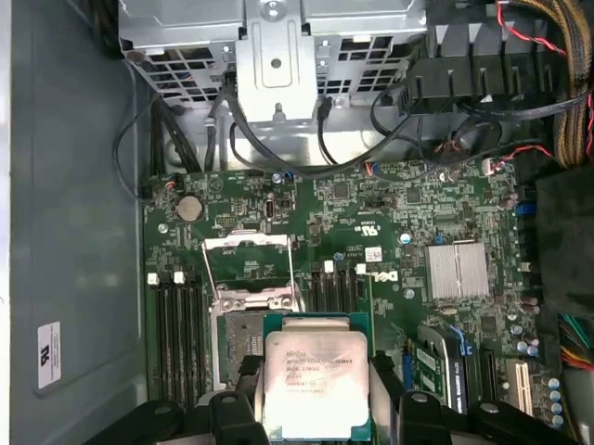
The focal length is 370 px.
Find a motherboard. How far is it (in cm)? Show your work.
Position in the image: (415, 249)
Opposite edges: (147, 293), (530, 293)
Span in pixels = 530 - 147 = 383 px
Physical span ≈ 30.6 cm
Distance from the camera = focal length × physical span / span in pixels = 370 × 30.6 / 383 = 29.6 cm
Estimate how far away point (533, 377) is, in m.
0.28
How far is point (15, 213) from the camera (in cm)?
15.5
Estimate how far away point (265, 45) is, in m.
0.23
